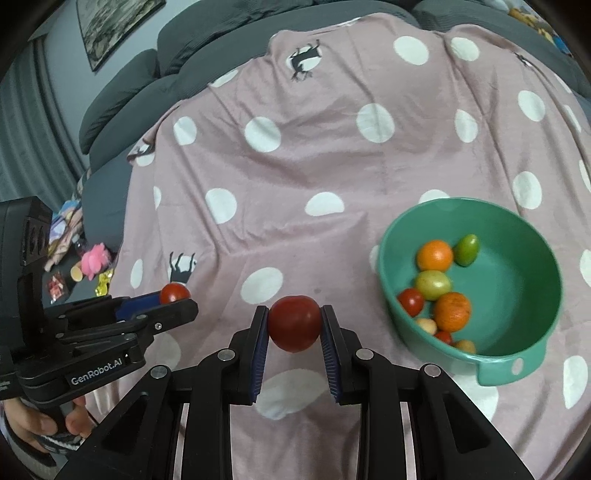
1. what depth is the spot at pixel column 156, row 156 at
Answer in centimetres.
42.2 cm
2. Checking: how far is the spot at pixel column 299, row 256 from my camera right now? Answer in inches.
14.0 in
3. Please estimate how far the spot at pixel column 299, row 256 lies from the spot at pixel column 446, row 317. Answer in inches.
9.2 in
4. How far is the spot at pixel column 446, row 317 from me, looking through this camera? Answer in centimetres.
17.3 cm
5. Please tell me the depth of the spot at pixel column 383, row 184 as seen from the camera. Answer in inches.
14.6 in
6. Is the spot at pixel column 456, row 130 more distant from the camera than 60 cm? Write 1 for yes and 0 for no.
0
